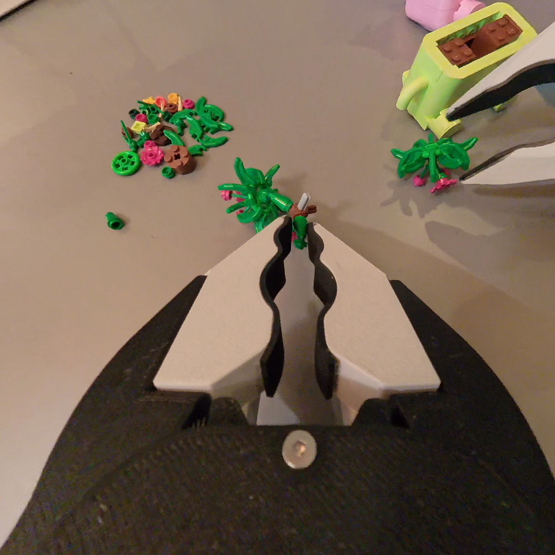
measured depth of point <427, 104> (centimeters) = 16.5
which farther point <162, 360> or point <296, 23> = point <296, 23>
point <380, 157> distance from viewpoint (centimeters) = 18.0
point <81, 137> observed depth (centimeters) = 21.5
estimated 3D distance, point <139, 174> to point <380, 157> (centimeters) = 16.2
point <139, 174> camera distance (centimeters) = 20.0
